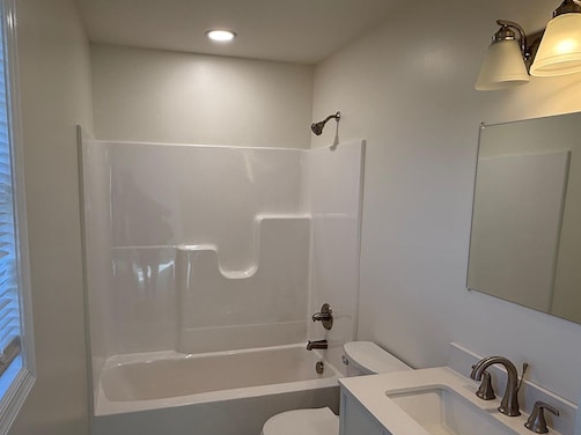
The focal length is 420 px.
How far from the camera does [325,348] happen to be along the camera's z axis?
9.82 ft

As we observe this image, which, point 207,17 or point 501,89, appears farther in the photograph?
point 207,17

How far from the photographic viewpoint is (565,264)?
1.41 m

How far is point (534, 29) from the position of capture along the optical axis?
153 cm

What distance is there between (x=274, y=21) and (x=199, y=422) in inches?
91.0

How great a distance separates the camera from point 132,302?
2939mm

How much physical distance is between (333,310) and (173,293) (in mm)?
1175

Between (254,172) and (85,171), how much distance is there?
1.26 metres

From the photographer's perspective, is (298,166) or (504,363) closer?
(504,363)

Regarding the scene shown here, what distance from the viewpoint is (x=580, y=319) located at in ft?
4.41

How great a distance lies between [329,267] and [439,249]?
1.15 meters

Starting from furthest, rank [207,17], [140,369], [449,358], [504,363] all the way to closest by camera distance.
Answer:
[140,369] → [207,17] → [449,358] → [504,363]

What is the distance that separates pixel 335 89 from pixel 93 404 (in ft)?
8.10

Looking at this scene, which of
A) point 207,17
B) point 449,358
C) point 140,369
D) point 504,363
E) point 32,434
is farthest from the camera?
point 140,369

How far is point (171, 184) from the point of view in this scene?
2.97 metres

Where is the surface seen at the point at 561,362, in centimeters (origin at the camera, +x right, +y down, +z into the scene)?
(89, 48, 141)

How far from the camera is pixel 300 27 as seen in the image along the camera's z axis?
2488 millimetres

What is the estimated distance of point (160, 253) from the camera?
298cm

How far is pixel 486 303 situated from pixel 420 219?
0.52 meters

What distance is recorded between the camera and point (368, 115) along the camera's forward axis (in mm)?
2532

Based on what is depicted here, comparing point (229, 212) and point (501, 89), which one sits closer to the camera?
point (501, 89)

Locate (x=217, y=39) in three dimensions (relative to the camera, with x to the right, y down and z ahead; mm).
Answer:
(-470, -1121, 2705)

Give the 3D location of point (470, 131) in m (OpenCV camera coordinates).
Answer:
(0.73, -0.35, 1.79)
